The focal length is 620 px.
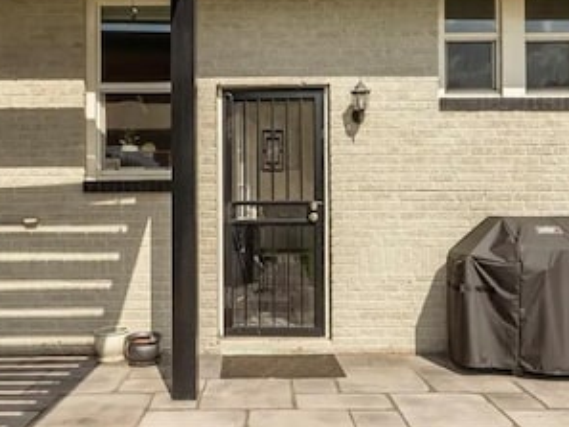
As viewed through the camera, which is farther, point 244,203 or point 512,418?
point 244,203

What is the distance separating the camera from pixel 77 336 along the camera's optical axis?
5.09 metres

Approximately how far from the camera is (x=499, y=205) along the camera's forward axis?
5209 millimetres

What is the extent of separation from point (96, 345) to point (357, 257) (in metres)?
2.23

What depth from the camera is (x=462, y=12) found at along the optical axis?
17.5 feet

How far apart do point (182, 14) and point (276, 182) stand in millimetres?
1750

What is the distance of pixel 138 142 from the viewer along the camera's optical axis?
5.24m

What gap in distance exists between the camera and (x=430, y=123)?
203 inches

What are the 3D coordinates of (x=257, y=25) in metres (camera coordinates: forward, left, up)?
(5.06, 0.23, 1.55)

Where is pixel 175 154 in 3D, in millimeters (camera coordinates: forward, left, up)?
(3965, 715, 387)

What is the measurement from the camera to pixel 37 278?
5074 millimetres

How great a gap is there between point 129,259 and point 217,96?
60.8 inches

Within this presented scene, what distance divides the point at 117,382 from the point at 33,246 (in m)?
1.49

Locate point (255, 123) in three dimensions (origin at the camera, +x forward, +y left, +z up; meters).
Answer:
(5.21, 0.25, 0.76)

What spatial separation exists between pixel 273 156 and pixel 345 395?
2.08 m

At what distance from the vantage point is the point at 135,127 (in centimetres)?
523

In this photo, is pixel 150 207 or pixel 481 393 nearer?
pixel 481 393

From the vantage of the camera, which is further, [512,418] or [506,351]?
[506,351]

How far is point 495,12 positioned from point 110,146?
3.48 metres

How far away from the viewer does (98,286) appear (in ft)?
16.8

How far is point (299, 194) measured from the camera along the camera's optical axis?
524cm
